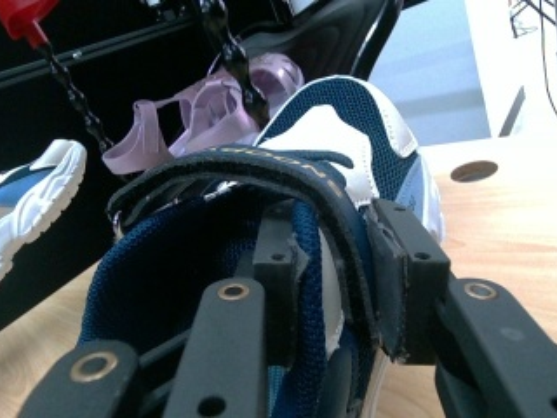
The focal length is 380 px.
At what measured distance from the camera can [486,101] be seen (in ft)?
5.057

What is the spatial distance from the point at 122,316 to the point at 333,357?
0.061 m

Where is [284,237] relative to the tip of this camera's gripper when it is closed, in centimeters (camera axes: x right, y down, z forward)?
(-1.4, 0.0, -2.7)

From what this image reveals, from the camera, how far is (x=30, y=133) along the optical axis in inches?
43.92

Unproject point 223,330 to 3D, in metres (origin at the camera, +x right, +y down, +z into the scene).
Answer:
(-0.009, 0.019, 0.061)

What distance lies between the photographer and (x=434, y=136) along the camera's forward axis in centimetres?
173.6

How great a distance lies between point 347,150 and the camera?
160 millimetres

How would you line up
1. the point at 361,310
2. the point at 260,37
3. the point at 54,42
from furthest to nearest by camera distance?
the point at 54,42, the point at 260,37, the point at 361,310

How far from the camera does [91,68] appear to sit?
4.052 ft

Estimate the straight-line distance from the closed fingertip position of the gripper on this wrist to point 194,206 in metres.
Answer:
0.044

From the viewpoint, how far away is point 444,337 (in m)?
0.071

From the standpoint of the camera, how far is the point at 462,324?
0.209 ft

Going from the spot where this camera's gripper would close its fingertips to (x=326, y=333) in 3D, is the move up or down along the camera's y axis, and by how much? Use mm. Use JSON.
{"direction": "down", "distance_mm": 22}

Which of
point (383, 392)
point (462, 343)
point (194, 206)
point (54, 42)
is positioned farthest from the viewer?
point (54, 42)

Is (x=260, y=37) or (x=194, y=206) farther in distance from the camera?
(x=260, y=37)

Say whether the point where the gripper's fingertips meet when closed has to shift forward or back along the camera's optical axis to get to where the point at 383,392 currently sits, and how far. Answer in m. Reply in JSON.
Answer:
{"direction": "forward", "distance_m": 0.116}

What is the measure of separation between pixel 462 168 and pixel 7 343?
0.626 metres

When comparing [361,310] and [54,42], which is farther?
[54,42]

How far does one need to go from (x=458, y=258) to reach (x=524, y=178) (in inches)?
5.12

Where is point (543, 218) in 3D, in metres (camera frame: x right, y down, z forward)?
(0.220, 0.008, 0.298)

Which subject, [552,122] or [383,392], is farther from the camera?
[552,122]

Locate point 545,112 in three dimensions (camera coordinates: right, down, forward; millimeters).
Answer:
(1324, -479, 1780)

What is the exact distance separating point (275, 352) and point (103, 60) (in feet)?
4.631

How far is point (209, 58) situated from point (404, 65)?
83.8 centimetres

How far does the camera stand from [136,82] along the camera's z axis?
1.339 m

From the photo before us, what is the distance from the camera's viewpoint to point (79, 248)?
105.2 centimetres

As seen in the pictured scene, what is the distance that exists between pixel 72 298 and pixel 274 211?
0.579 meters
